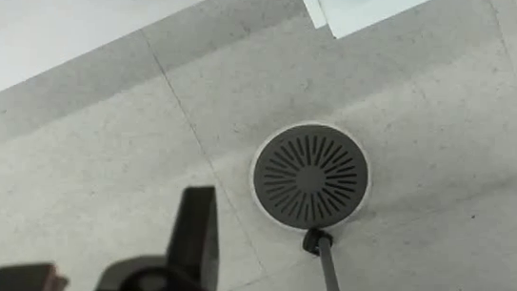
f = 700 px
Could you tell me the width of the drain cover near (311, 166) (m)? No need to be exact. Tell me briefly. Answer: Best guess: 0.2 m.
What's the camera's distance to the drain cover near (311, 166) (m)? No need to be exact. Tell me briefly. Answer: 1.3 m, roughly.
